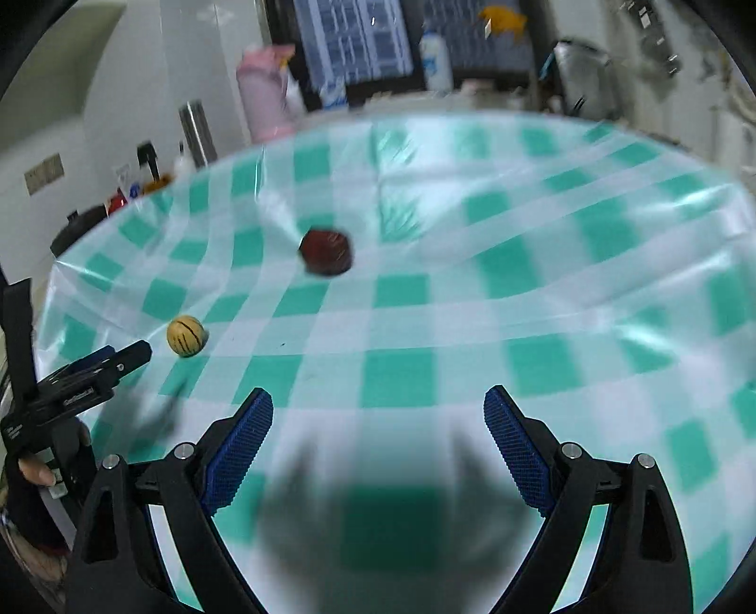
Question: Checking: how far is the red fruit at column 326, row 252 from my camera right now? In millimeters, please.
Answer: I'd estimate 322 millimetres.

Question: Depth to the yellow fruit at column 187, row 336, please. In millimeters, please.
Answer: 262 millimetres from the camera.

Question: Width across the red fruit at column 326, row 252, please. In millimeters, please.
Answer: Just about 65 millimetres.

